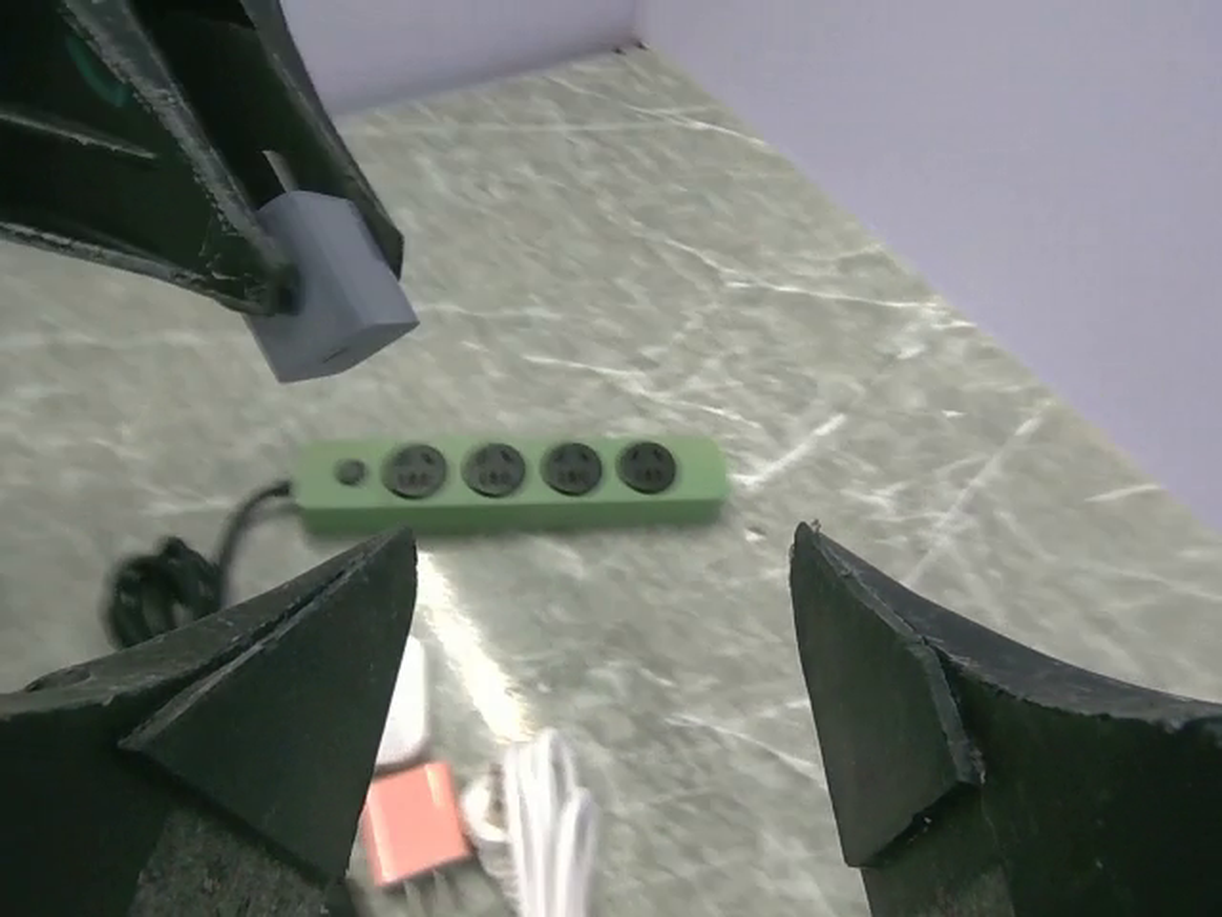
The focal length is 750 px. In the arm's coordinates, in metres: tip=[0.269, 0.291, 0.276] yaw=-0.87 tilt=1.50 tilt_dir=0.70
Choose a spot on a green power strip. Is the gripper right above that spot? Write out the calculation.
Green power strip: at (447, 486)
Spot straight below the gripper: (555, 790)
Error right in the picture ≈ -0.072 m
Error up in the picture ≈ 0.160 m
Picture right, in the arm's axes = (cos(yaw), sin(yaw)) = (cos(-0.87), sin(-0.87)) = (0.645, -0.764)
Picture up, in the arm's axes = (-sin(yaw), cos(yaw)) = (0.764, 0.645)
Move = error right · picture right + error up · picture up = -0.072 · (0.645, -0.764) + 0.160 · (0.764, 0.645) = (0.076, 0.158) m
New position = tip + move = (0.269, 0.291) + (0.076, 0.158) = (0.345, 0.449) m
Distance to move = √(0.076² + 0.158²) = 0.175 m
Lined up (within 0.02 m)? 0.175 ≥ 0.02, so no
